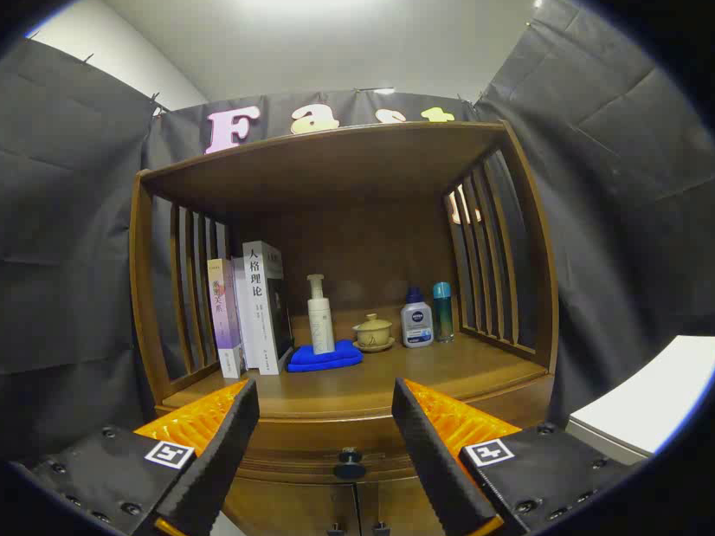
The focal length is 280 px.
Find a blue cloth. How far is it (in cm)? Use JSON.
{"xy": [305, 362], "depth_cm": 46.5}
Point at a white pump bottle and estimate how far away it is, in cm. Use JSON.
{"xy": [317, 304], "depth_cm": 53.5}
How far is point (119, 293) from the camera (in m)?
0.758
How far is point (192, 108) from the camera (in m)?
1.287
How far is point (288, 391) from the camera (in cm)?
37.1
